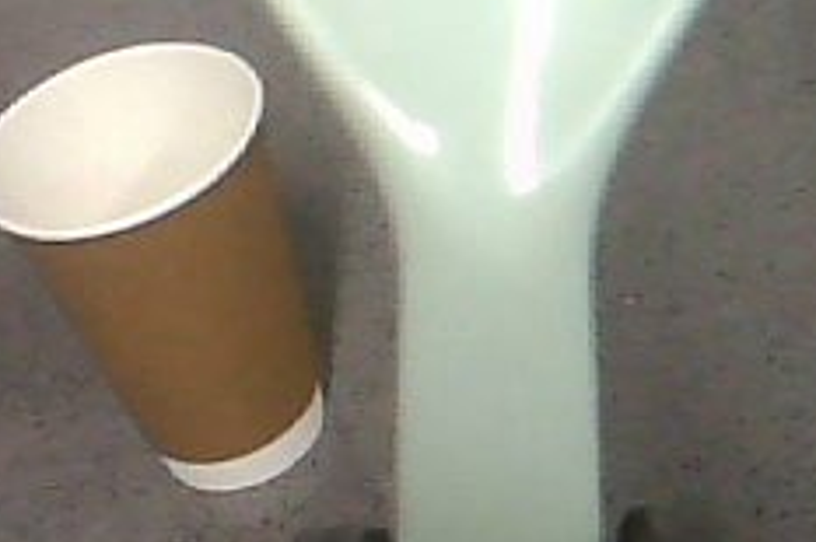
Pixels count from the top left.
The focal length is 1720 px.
Question: For this image, determine the depth of the cup. Roughly is fine. Say it as you would aloud.
Answer: Five hundred sixty-five millimetres.

Question: How long would the cup be if I held it up to a ruler? Roughly is fine. Say it as you would aloud.
Answer: One hundred forty-five millimetres.

Question: Tell me the width of the cup in the real world. Roughly is fine. Say it as you would aloud.
Answer: Seventy-three millimetres.

